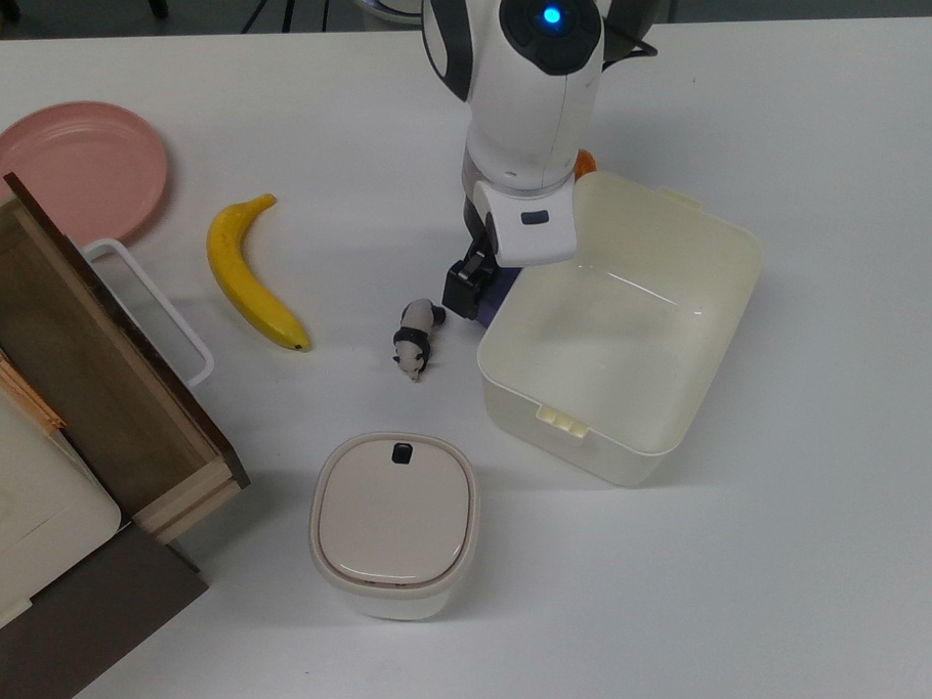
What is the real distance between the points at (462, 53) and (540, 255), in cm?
15.7
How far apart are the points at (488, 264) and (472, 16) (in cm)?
22.9
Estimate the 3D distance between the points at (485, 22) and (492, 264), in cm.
25.0
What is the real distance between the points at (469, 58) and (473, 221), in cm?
15.7
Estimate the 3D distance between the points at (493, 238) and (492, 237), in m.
0.001
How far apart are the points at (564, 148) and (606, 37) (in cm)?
10.2
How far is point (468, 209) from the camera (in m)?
0.769
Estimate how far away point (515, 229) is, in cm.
69.7
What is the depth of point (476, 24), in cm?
62.7
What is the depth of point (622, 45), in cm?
70.1
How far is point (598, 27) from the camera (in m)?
0.600
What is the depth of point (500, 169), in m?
0.679
